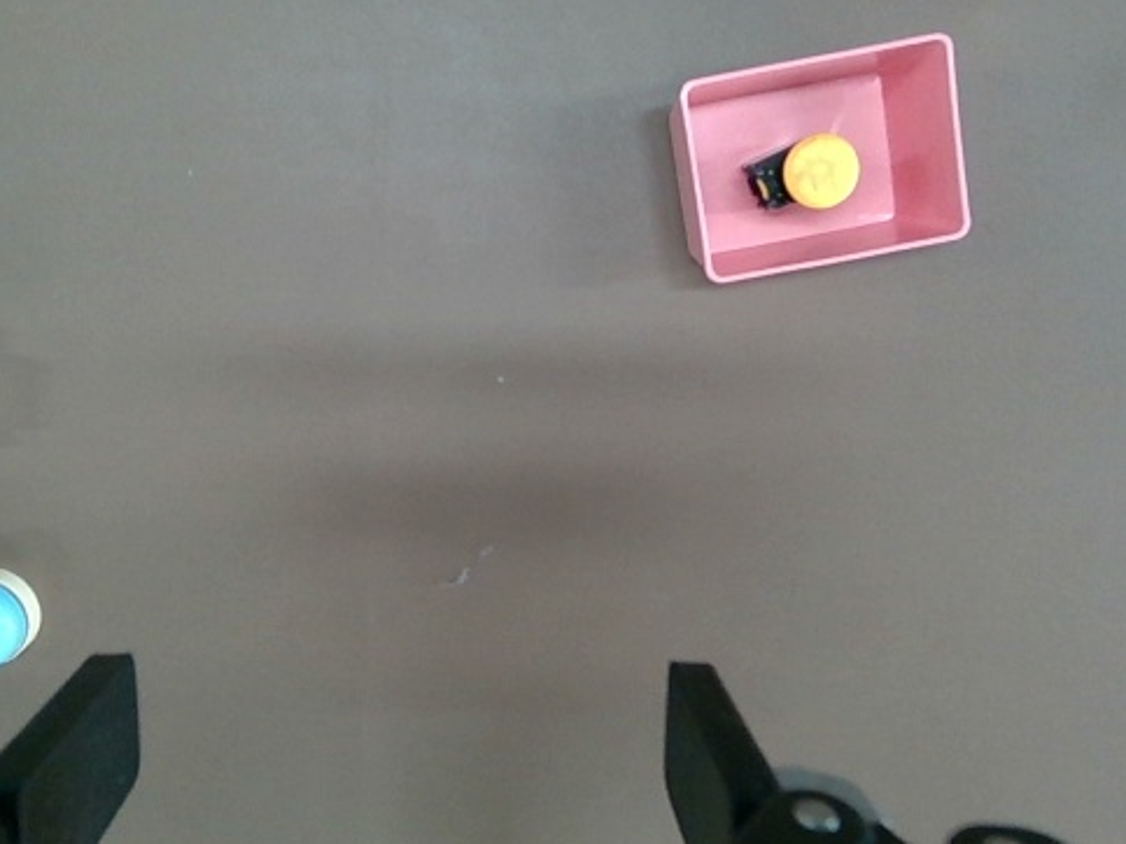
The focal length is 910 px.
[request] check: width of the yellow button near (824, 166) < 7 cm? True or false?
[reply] true
